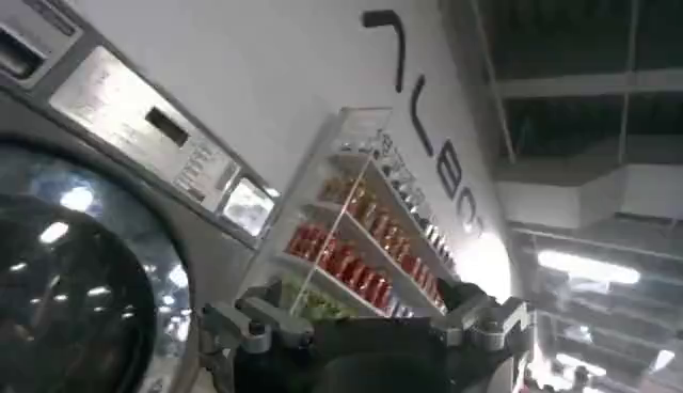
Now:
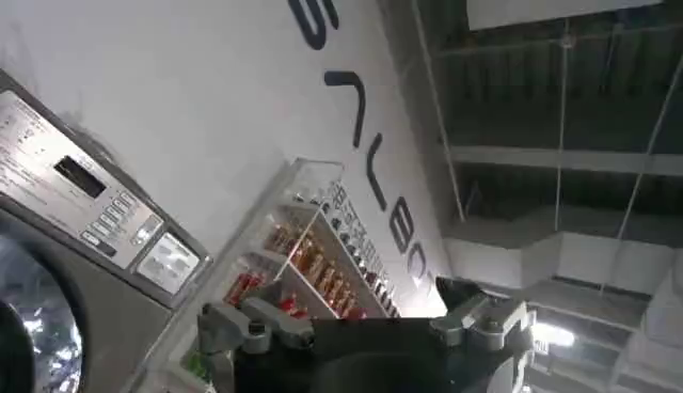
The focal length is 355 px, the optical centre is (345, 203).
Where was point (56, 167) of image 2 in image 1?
[146, 117]
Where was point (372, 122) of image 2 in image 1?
[415, 62]
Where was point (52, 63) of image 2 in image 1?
[108, 32]
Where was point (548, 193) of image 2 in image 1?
[611, 124]
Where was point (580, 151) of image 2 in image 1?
[653, 70]
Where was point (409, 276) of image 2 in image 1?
[459, 221]
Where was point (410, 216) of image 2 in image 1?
[457, 160]
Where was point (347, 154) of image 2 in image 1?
[391, 99]
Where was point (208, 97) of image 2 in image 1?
[251, 52]
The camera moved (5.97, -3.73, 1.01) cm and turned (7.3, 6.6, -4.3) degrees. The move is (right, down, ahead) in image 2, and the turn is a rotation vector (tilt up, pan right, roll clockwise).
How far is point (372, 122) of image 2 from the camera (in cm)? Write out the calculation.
In image 1: (415, 62)
Lens distortion: small
Without the rotation = (415, 62) rotated by (-7.3, -6.6, 4.3) degrees = (379, 118)
Parallax in x = 379 - 372 = 7 px, too small to triangulate
Depth by eye ~ 289.6 cm
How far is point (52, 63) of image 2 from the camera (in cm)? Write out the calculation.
In image 1: (108, 32)
Lens distortion: small
Without the rotation = (108, 32) rotated by (-7.3, -6.6, 4.3) degrees = (73, 54)
Parallax in x = 73 - 52 = 21 px
Pixels from centre = 73 - 345 = -272 px
Depth = (focal length * move right - pixels from centre * move ahead) / parallax = (355 * 5.97 - (-272) * 1.01) / 21 = (2119.35 - (-274.72)) / 21 = 2394.07 / 21 = 114.0 cm
